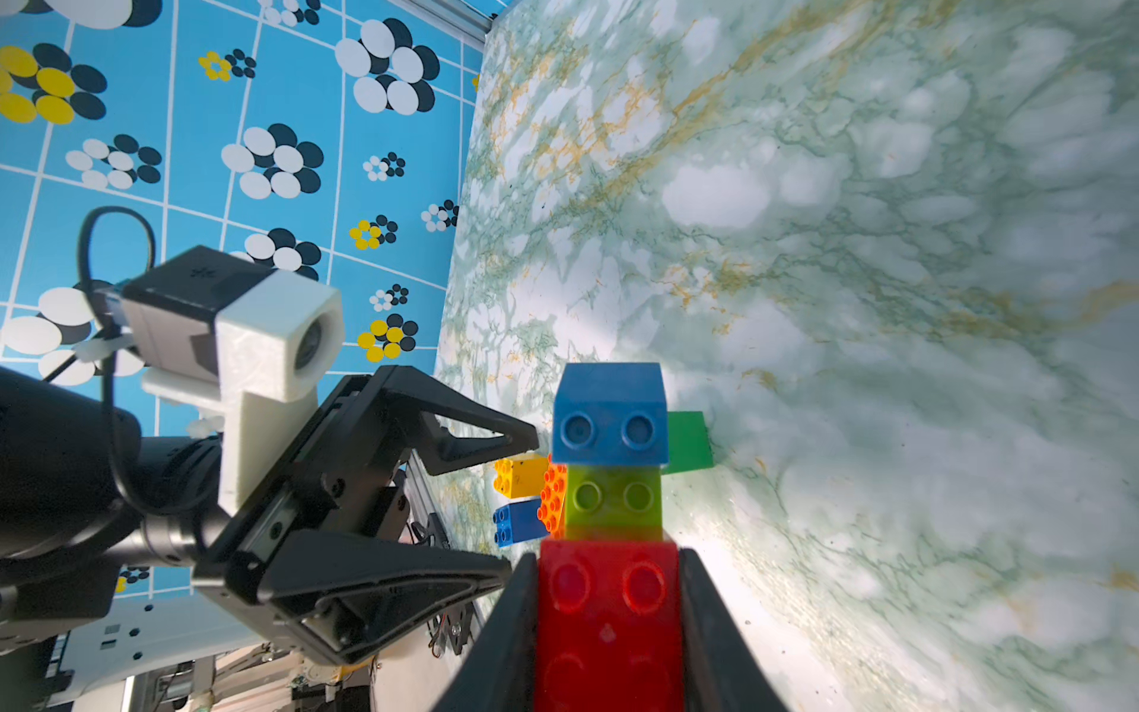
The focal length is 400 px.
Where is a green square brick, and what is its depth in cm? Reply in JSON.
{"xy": [611, 495], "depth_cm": 10.3}
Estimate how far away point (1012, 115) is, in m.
0.136
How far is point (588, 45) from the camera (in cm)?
35.3
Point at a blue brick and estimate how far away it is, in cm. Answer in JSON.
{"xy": [611, 409], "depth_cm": 10.4}
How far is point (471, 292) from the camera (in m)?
0.539
